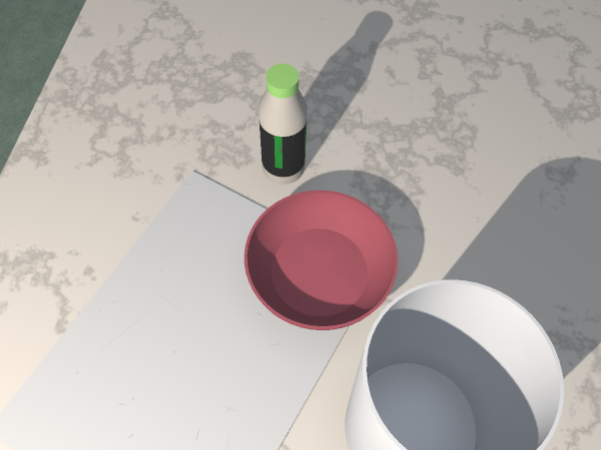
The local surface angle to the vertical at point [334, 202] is 23 deg.
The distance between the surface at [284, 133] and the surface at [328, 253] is 13 centimetres.
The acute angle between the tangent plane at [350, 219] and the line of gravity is 36 deg.
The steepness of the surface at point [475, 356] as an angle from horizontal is 89 deg.
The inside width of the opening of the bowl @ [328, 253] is 14 centimetres.
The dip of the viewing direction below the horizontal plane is 62 deg.
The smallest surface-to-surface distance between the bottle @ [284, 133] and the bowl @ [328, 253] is 4 centimetres.
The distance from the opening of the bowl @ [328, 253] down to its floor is 4 centimetres.
